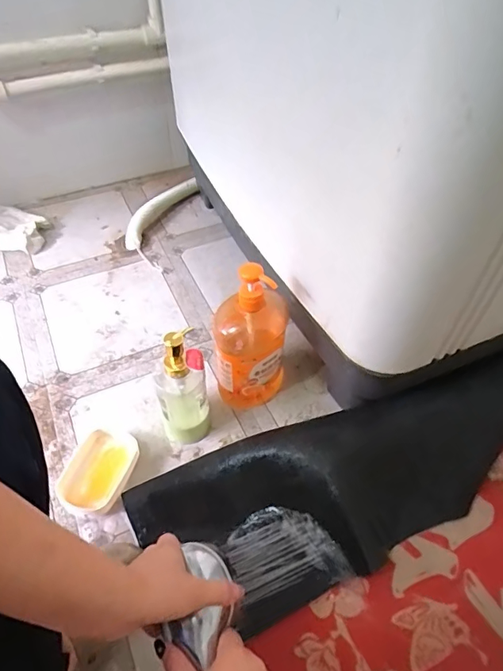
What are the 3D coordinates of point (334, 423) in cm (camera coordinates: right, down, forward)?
(12.2, 12.9, 67.3)

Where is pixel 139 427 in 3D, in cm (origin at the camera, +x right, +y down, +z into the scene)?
(-17.9, 14.6, 73.0)

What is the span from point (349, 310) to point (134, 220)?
63.7 centimetres

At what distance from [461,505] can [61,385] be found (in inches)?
26.14

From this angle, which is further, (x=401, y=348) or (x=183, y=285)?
(x=183, y=285)

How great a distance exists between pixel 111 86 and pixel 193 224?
13.44 inches

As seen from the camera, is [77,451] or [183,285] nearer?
[77,451]

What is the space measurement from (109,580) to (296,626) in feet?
1.122

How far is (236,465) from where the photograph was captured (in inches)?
26.03

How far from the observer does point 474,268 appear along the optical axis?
480 mm

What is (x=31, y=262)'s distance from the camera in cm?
100.6

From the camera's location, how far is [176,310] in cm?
91.8

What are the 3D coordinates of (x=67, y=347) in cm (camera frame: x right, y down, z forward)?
(-34.0, 2.3, 84.6)

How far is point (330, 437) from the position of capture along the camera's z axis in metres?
0.658

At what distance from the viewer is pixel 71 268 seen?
3.260 feet

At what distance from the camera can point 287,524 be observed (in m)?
0.620

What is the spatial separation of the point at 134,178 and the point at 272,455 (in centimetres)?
86.9

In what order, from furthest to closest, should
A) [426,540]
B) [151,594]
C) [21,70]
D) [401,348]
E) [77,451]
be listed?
[21,70] > [77,451] > [426,540] > [401,348] > [151,594]

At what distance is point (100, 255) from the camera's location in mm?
1015

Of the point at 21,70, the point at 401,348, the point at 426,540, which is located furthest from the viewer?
the point at 21,70

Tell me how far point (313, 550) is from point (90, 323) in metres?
0.566

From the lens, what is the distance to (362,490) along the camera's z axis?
2.076 ft

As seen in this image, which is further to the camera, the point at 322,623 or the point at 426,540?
the point at 426,540
